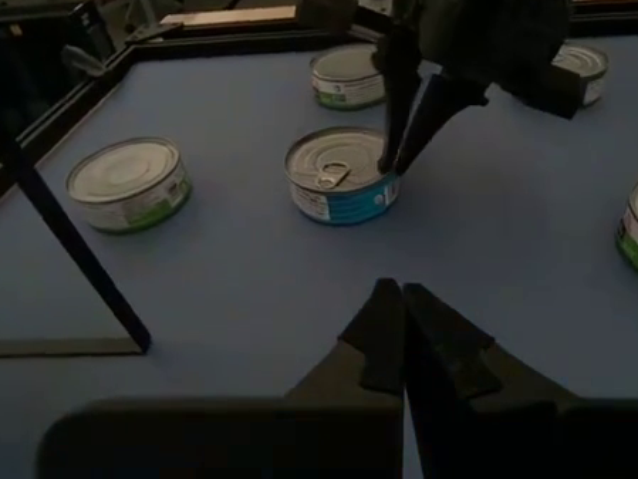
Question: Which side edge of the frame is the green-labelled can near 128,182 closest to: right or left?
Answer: left

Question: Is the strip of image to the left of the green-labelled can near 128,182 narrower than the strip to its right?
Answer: yes

